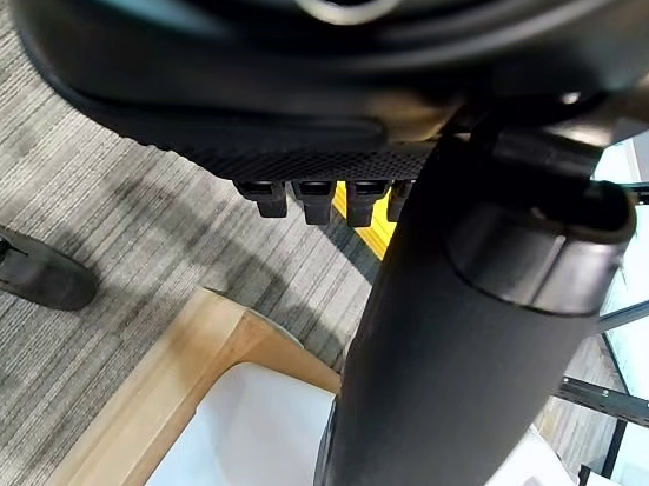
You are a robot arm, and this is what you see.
Straight-line distance, pixel x=138, y=1 to pixel x=366, y=373, in inches?
Estimated: 2.9 in.

Straight-line distance, pixel x=359, y=381 to pixel x=113, y=361, in inches?
Estimated: 22.5 in.

Straight-line distance, pixel x=378, y=323 to pixel x=469, y=345, in inches?
Estimated: 0.7 in.

Which is at less depth: pixel x=366, y=373 or pixel x=113, y=361?
It looks like pixel x=366, y=373 is nearer.

Pixel x=227, y=358 or pixel x=138, y=1: which one is farther away from the camera?
Pixel x=227, y=358.

What distance is pixel x=469, y=345 from the camera at, in inches?
Maybe 2.5 in.

Depth to pixel x=359, y=381, please. Give it in inches.
3.2 in or so.

What's the range from the camera to pixel x=378, y=323, in inches?
Roughly 3.0 in.

